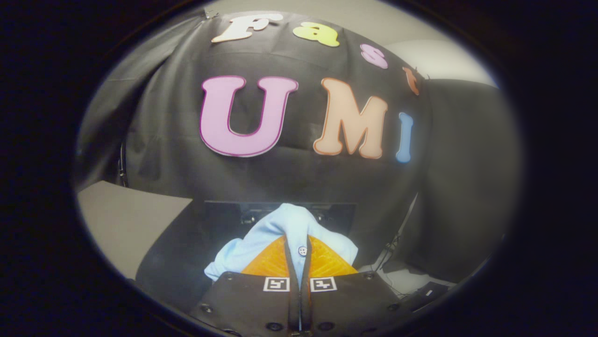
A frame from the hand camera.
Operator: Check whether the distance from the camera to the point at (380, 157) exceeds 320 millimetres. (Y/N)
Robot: Y
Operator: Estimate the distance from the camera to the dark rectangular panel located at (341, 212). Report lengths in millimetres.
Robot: approximately 342 millimetres
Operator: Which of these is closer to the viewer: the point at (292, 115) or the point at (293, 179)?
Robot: the point at (292, 115)
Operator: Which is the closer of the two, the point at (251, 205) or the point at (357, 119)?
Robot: the point at (251, 205)
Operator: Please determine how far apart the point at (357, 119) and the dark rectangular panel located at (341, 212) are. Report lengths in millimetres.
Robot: approximately 374 millimetres
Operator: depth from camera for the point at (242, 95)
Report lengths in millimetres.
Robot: approximately 387 millimetres
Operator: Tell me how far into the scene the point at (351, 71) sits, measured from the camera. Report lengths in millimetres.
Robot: approximately 459 millimetres
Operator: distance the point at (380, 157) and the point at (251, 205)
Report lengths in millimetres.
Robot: approximately 547 millimetres
